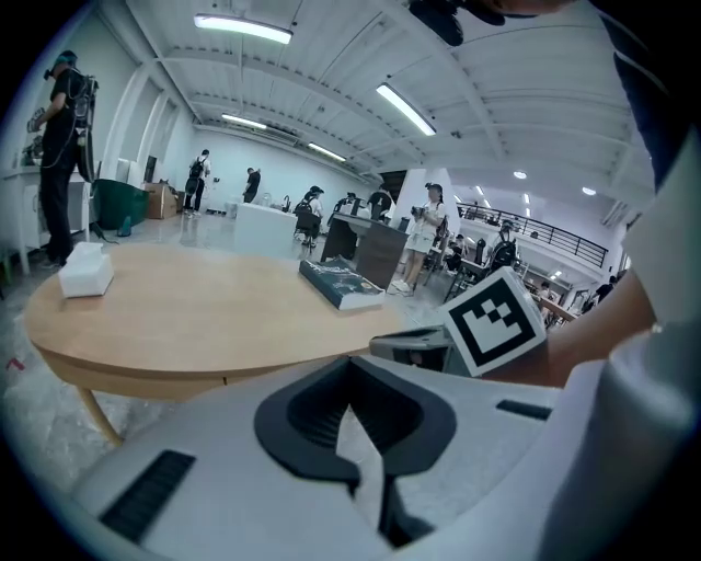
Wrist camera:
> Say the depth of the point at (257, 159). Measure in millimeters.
Approx. 3759 millimeters.
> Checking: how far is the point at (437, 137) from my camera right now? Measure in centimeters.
Approx. 239.0 centimeters.
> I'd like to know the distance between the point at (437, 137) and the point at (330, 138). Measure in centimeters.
Approx. 271.2 centimeters.
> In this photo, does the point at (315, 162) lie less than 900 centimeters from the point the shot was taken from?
Yes.
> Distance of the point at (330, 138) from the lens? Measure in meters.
Approx. 3.623 meters.
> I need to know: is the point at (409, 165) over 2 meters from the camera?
Yes.
